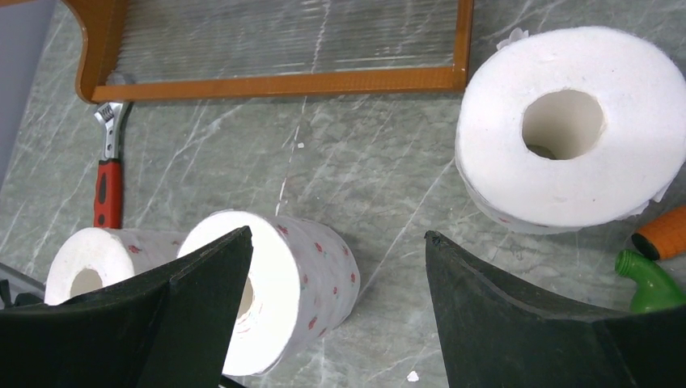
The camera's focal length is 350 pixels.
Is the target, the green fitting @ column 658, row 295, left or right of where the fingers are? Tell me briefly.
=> The green fitting @ column 658, row 295? right.
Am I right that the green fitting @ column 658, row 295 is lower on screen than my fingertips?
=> Yes.
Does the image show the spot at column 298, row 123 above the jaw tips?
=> Yes.
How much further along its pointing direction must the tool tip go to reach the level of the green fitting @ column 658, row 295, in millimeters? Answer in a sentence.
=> That'd be 16 millimetres.
